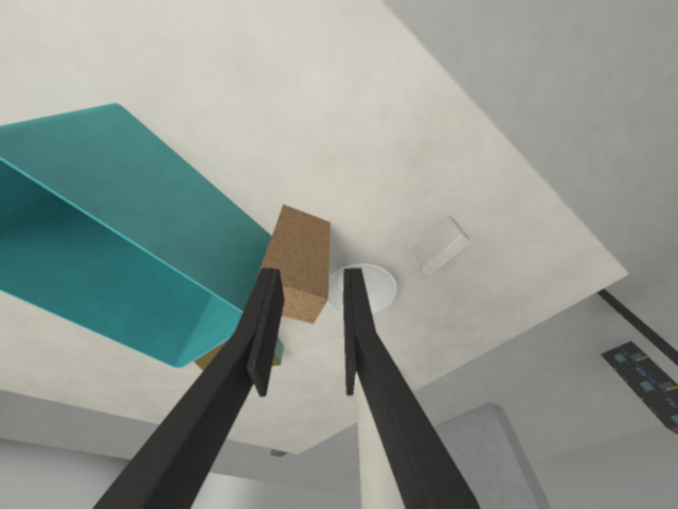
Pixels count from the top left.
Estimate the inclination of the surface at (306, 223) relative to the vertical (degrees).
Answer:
0
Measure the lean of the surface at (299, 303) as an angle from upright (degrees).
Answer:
90
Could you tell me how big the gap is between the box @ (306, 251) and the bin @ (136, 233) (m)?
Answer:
0.010
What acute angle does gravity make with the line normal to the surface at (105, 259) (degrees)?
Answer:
90
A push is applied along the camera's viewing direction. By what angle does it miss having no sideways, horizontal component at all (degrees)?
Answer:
37
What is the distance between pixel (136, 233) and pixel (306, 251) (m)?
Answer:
0.112
